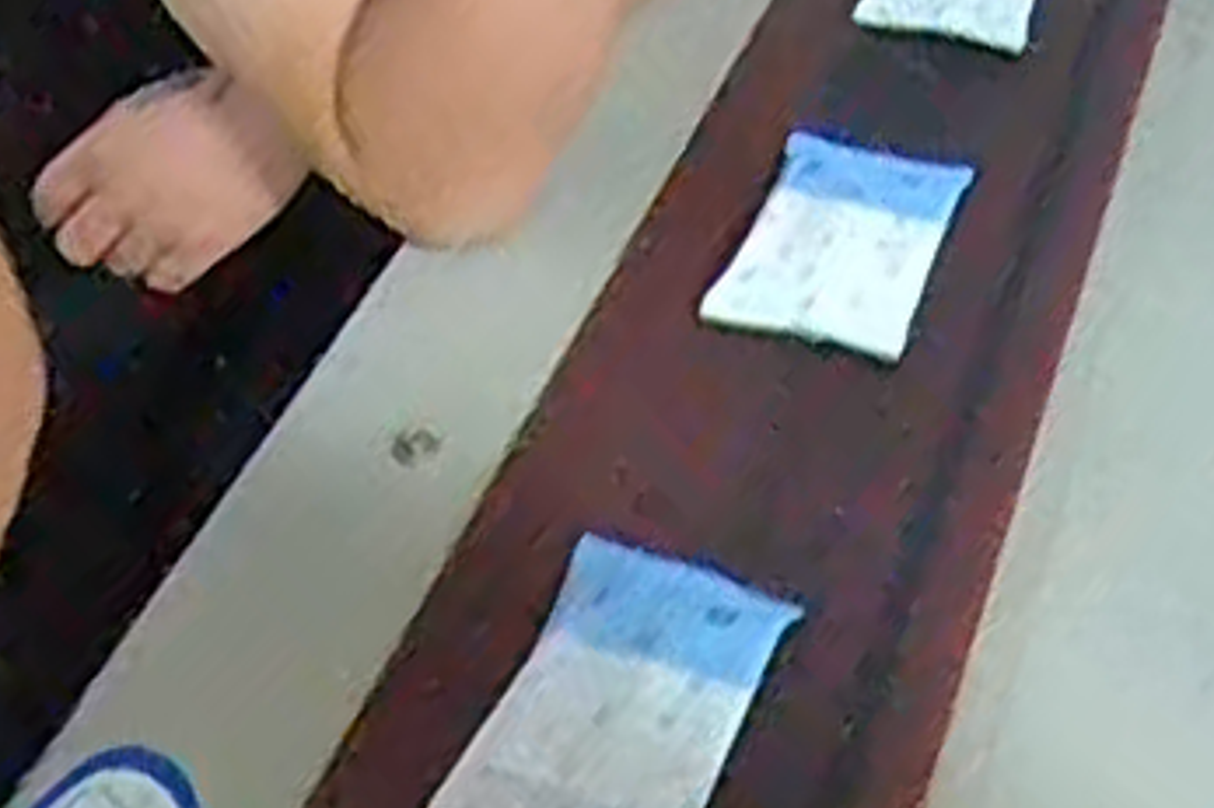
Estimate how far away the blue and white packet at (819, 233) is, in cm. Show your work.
Edge pixels: (700, 318), (971, 169)
Actual size ≈ 13.9 cm
Size in pixels = sqrt((971 - 700)^2 + (318 - 169)^2) = 309 px
Focal length ≈ 1960 px
Depth = focal length * actual size / size in pixels = 1960 * 13.9 / 309 = 88.2 cm
